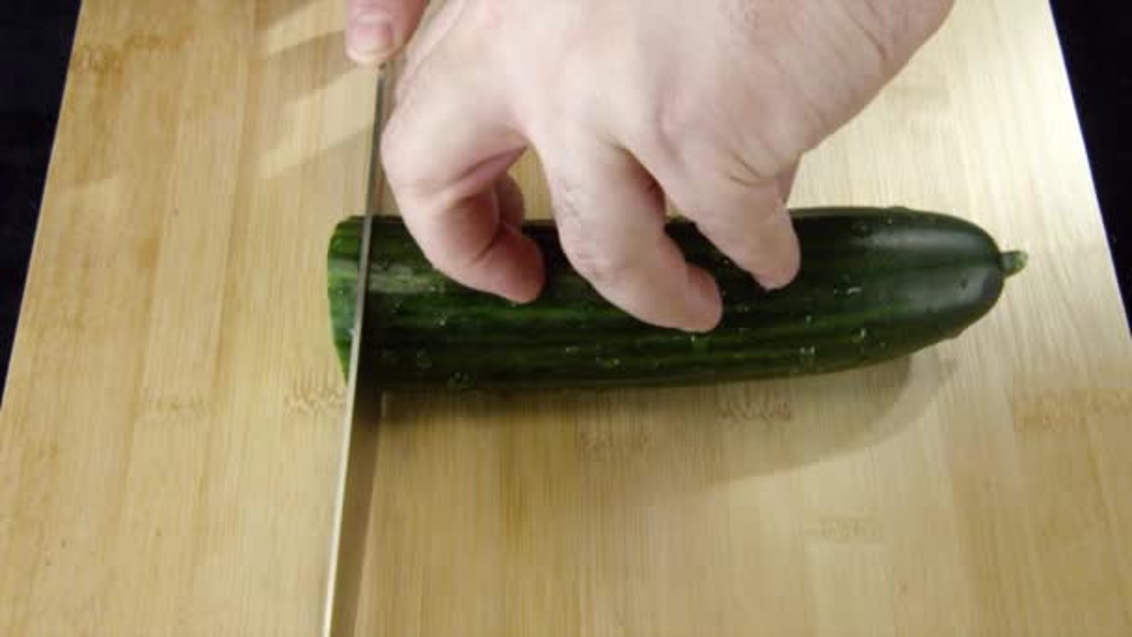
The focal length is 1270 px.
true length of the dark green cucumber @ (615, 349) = 18.5cm
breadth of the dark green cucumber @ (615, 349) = 4.2cm
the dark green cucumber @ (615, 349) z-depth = 33.9cm
